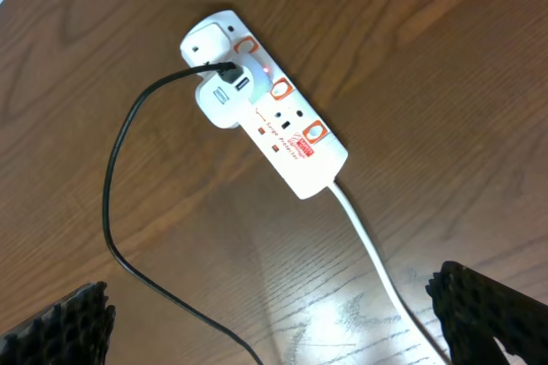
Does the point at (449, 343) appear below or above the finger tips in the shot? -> In the shot, the point at (449, 343) is below the finger tips.
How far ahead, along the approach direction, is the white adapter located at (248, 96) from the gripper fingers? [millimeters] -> The white adapter located at (248, 96) is 230 millimeters ahead.
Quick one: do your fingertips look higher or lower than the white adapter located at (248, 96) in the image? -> The fingertips are lower in the image.
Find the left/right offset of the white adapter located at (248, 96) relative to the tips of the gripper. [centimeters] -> Estimate: 1.0 centimeters left.
